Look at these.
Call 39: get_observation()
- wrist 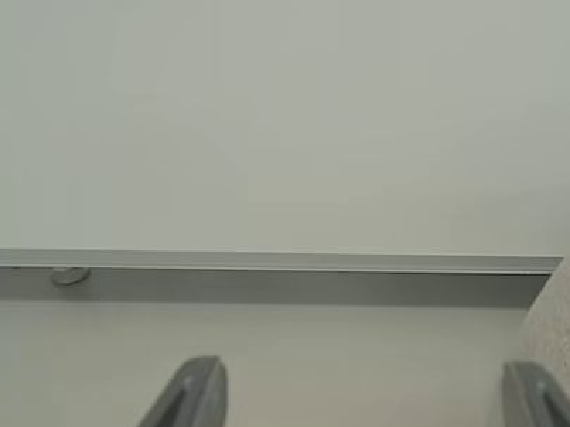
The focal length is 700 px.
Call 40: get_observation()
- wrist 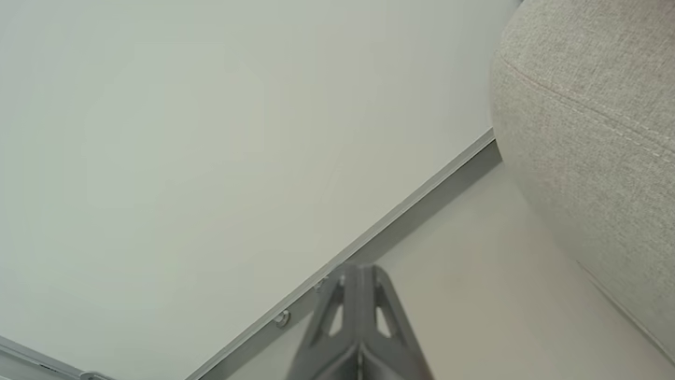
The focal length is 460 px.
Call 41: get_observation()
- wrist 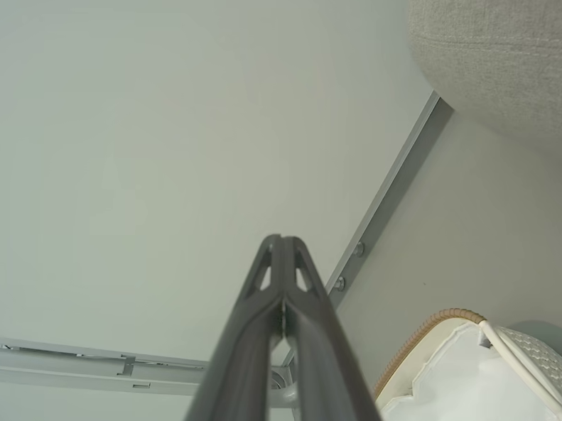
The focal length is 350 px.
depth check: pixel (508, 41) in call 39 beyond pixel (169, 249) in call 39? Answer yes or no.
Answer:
no
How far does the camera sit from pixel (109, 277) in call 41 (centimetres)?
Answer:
About 71.0 cm from the camera.
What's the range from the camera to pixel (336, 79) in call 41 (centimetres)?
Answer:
60.0 cm.
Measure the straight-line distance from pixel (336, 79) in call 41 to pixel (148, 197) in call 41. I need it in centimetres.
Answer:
About 39.6 cm, straight-line.
